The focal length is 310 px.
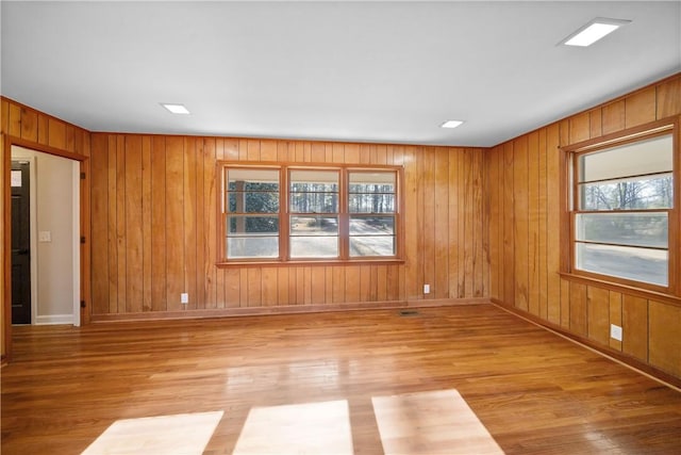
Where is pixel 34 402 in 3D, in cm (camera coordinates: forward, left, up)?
(221, 220, -125)

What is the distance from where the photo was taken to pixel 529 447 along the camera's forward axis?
178 centimetres

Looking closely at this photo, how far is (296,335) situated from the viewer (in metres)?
3.50

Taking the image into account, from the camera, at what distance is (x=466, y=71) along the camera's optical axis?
2330 millimetres

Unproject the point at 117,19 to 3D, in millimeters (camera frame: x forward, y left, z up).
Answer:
(1713, 1241, 1155)

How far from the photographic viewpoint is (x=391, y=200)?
4.61 meters

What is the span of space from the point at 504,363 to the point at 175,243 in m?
4.05

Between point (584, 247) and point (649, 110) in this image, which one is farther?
point (584, 247)

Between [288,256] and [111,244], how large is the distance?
2.28m

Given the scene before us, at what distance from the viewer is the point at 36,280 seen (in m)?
3.83

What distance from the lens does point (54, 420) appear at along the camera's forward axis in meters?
2.01

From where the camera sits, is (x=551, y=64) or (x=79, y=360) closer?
(x=551, y=64)

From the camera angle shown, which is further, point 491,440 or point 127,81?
point 127,81

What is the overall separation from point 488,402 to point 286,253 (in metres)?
2.95

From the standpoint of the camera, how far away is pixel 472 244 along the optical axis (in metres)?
4.73

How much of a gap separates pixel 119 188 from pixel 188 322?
1958 mm

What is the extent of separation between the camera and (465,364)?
2.77m

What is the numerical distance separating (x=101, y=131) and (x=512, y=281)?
5.81 metres

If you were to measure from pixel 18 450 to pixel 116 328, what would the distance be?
7.08 feet

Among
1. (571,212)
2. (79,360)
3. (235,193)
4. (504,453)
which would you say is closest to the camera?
(504,453)

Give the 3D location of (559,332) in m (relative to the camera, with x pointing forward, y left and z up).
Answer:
(3.50, -2.49, -1.20)

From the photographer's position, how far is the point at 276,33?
72.1 inches

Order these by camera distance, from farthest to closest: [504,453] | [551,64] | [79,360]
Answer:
1. [79,360]
2. [551,64]
3. [504,453]
